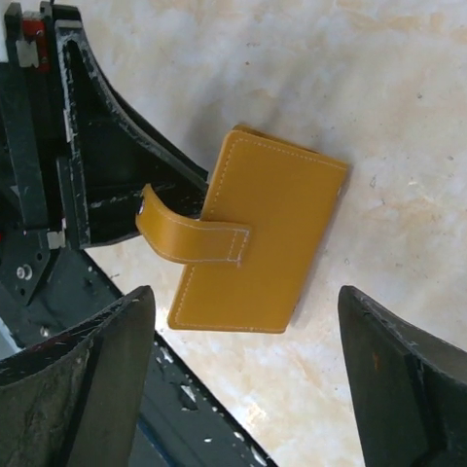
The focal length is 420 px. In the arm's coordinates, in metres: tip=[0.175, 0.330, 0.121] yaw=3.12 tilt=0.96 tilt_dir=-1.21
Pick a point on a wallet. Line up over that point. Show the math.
Wallet: pixel (244, 248)
Where the gripper would land: (335, 270)
Offset right in the image ≈ -0.032 m
Offset up in the image ≈ 0.014 m
Image right, in the arm's axes = (cos(yaw), sin(yaw)) = (cos(3.12), sin(3.12)) = (-1.000, 0.022)
Image up, in the arm's axes = (-sin(yaw), cos(yaw)) = (-0.022, -1.000)
Move = offset right * image right + offset up * image up = -0.032 * (-1.000, 0.022) + 0.014 * (-0.022, -1.000) = (0.032, -0.015) m
Goal = tip + move = (0.175, 0.330) + (0.032, -0.015) = (0.207, 0.315) m
Length of the move = sqrt(0.032^2 + (-0.015)^2) = 0.035 m
Lined up before the move (within 0.02 m)? 0.035 >= 0.02, so no
